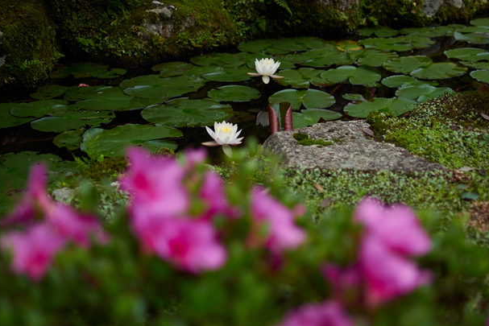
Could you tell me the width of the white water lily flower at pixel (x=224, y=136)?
It measures about 0.11m.
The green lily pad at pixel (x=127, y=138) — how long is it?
0.36m or so.
